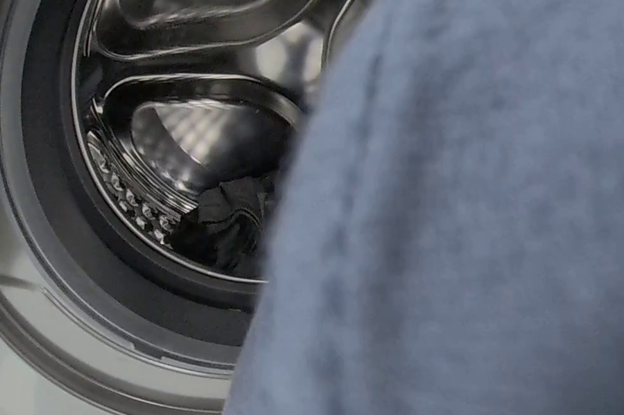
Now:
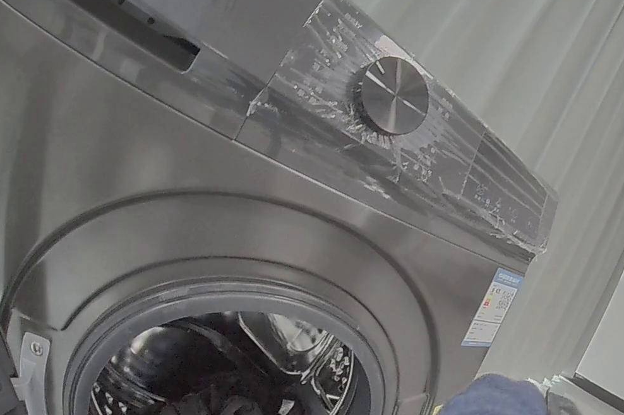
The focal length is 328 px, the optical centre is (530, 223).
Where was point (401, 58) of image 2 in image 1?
out of view
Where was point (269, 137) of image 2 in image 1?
out of view
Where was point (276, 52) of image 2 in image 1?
out of view
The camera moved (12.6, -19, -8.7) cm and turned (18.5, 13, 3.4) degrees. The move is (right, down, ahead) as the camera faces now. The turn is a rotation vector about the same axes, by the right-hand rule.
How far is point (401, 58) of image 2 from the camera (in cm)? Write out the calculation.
In image 1: out of view, so can't triangulate
Depth by eye ≈ 22.0 cm
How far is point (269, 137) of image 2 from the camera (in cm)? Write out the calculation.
In image 1: out of view, so can't triangulate
Depth by eye ≈ 17.4 cm
